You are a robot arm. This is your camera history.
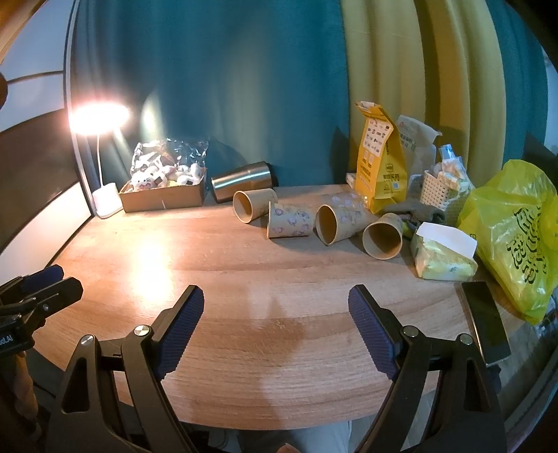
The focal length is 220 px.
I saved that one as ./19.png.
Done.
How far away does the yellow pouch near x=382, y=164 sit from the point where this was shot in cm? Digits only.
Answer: 42.6
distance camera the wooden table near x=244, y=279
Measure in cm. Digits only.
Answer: 33.7
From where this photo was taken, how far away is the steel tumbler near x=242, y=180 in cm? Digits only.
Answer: 54.3
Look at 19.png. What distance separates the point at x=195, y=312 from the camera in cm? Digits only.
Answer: 10.2
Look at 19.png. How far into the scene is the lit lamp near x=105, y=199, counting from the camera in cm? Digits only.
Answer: 51.5
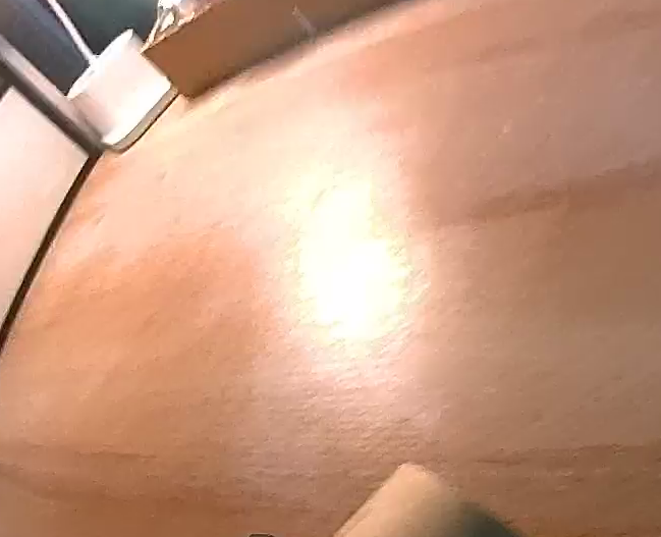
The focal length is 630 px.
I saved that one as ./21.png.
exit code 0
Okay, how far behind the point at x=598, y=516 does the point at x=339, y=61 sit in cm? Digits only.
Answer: 26.6
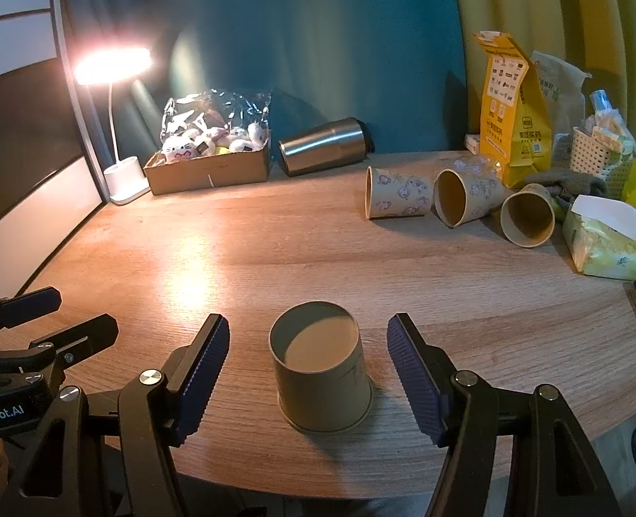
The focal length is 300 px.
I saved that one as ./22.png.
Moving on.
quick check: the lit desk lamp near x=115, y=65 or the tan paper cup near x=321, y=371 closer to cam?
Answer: tan paper cup
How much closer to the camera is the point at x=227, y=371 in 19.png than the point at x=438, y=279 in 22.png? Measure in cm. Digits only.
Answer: 9.9
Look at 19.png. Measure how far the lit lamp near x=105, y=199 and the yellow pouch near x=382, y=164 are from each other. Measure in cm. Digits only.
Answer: 78.0
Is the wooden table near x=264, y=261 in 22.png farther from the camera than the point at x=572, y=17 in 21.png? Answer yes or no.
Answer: Yes.
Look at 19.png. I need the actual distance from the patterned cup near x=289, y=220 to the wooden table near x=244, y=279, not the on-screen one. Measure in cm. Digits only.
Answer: 13.3
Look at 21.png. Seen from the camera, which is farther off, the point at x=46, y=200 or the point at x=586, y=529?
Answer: point at x=46, y=200
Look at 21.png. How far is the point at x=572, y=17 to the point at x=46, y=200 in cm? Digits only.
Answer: 51.4
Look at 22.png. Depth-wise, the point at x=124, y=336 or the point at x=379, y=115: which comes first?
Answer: point at x=124, y=336
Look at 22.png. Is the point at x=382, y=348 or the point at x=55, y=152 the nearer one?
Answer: point at x=382, y=348
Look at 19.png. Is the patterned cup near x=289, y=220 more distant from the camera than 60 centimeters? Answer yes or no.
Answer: No.
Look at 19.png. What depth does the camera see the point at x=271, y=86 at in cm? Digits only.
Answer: 49.7
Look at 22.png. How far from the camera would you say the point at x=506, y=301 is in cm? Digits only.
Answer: 26.6
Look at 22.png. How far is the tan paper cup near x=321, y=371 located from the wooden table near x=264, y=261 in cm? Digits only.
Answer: 22.6
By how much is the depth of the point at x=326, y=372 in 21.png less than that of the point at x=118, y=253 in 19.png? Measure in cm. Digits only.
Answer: 13.3
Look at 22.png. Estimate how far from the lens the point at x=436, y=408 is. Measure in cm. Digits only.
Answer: 7.1
